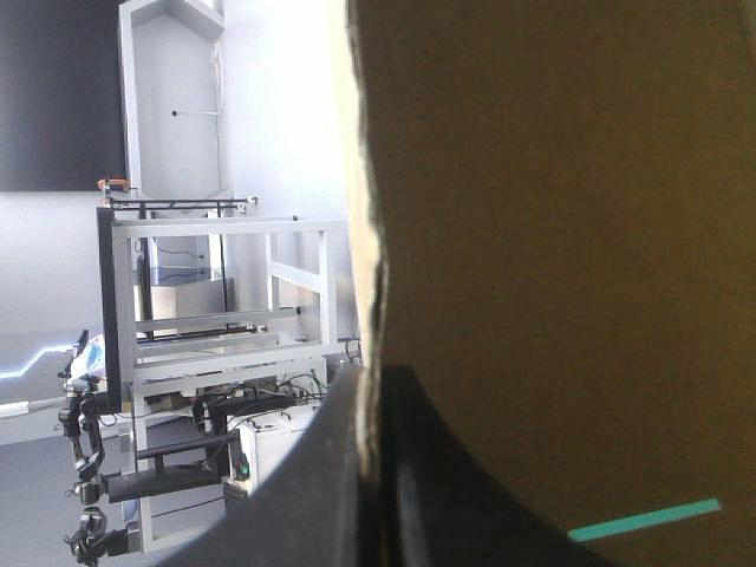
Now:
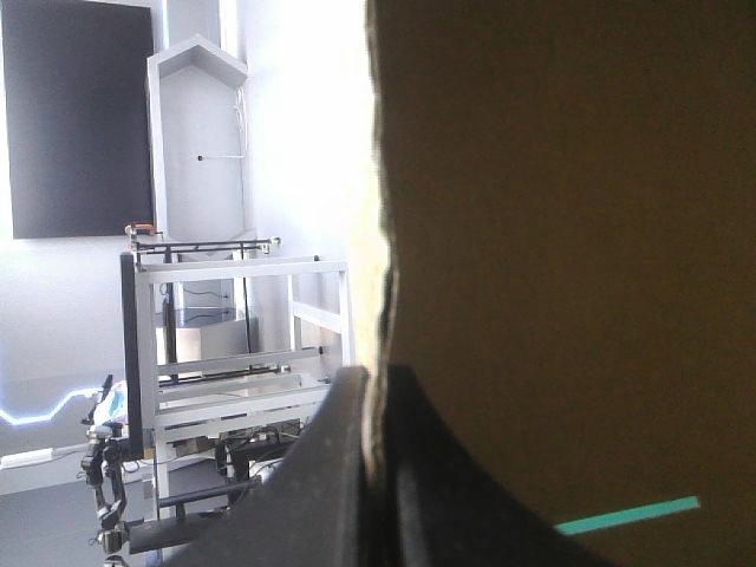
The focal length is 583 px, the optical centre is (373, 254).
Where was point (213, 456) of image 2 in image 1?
[189, 413]
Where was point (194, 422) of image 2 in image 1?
[170, 378]
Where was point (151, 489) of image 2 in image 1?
[129, 443]
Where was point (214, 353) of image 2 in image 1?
[189, 312]
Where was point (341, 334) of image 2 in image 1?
[320, 294]
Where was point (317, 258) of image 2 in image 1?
[295, 218]
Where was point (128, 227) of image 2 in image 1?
[101, 182]
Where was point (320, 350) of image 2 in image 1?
[298, 310]
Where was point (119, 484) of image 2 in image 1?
[97, 437]
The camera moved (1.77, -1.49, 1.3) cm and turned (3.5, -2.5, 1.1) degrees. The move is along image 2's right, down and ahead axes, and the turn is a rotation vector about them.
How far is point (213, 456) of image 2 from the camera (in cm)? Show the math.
In image 1: (189, 413)
Lens distortion: small
Corrected for the turn = (189, 413) rotated by (-3.5, 2.5, -1.1) degrees = (217, 453)
Shift in x = 217 − 213 = 4 px, too small to triangulate
Estimated depth ≈ 250.0 cm
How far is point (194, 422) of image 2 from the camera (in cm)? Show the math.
In image 1: (170, 378)
Lens distortion: small
Corrected for the turn = (170, 378) rotated by (-3.5, 2.5, -1.1) degrees = (198, 417)
Shift in y = 417 − 422 = -5 px, too small to triangulate
Estimated depth ≈ 220.3 cm
